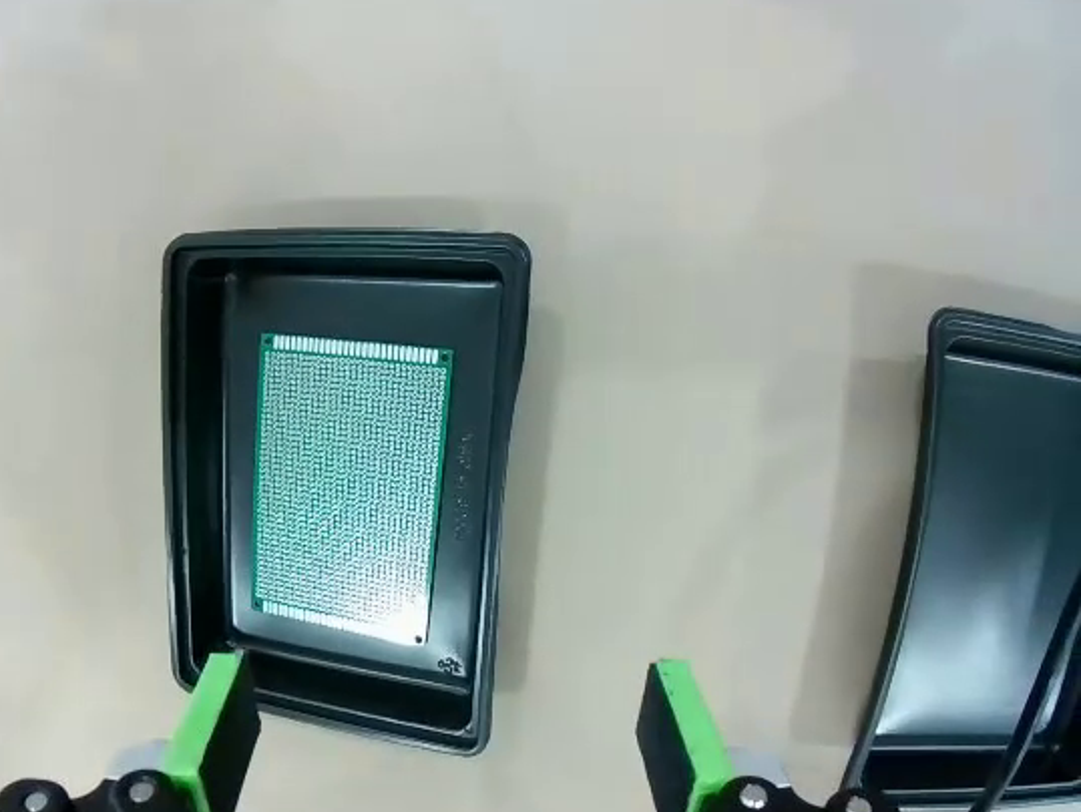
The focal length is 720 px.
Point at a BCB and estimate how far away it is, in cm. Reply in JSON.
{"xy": [348, 485], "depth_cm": 28.4}
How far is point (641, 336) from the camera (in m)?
0.248
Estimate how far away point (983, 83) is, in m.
0.193
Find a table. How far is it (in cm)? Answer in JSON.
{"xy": [700, 153], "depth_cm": 23.0}
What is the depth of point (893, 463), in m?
0.232
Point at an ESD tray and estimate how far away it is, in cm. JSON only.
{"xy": [193, 577], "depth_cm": 28.7}
